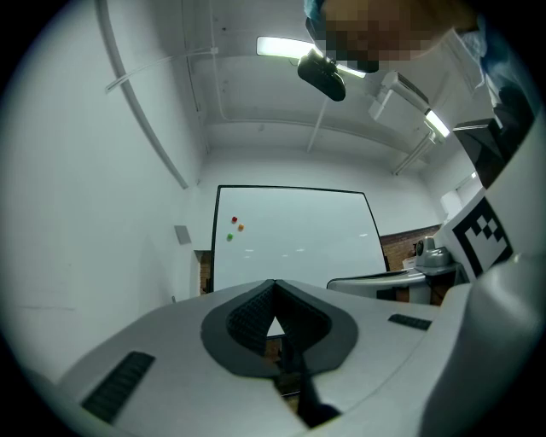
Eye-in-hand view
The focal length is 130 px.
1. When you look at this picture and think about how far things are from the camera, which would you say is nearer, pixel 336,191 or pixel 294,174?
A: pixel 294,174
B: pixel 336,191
B
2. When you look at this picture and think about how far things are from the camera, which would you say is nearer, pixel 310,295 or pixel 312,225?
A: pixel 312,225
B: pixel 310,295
B
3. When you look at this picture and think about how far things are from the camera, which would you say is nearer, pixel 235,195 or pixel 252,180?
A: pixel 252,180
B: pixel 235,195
B
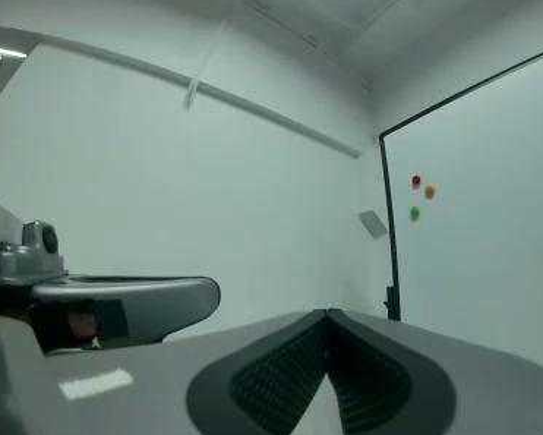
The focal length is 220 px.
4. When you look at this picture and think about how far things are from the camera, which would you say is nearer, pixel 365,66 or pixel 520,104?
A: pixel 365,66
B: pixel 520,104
B
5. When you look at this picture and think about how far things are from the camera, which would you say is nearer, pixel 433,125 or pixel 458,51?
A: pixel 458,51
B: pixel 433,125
B
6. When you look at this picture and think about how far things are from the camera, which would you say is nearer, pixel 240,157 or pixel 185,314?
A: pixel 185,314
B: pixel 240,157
A
